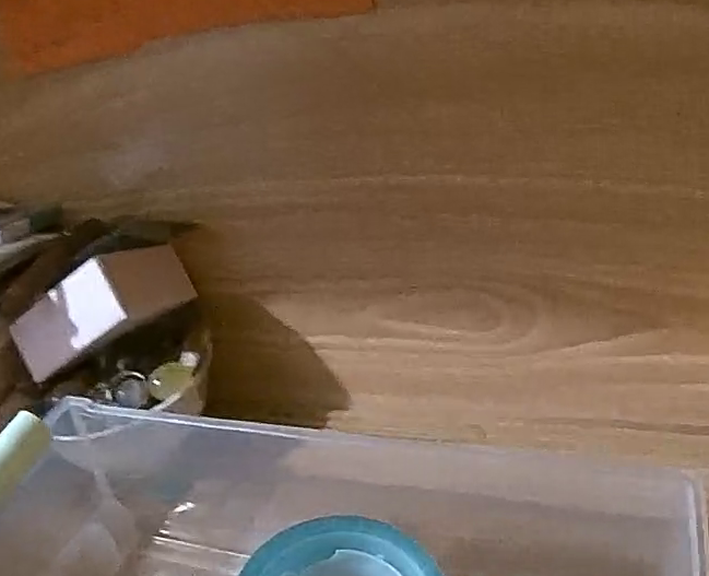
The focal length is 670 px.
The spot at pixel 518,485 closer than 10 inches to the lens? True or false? true
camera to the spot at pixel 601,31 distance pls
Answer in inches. 10.1 inches
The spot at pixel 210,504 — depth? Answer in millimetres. 269 millimetres
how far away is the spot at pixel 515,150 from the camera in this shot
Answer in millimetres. 291 millimetres
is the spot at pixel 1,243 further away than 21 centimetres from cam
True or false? true
